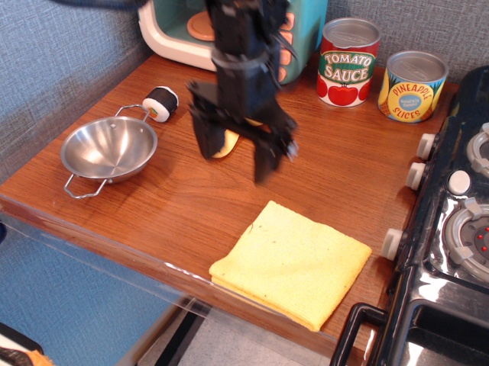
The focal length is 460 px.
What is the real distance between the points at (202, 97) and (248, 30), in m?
0.094
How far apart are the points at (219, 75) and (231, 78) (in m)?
0.011
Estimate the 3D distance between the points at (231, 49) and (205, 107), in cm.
7.3
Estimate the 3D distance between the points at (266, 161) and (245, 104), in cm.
4.7
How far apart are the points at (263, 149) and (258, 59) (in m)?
0.068
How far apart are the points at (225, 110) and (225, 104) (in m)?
0.005
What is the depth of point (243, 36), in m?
0.302
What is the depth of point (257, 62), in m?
0.314
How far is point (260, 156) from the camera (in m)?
0.355
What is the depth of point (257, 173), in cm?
37.1
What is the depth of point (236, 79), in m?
0.326
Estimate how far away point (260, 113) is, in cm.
34.6
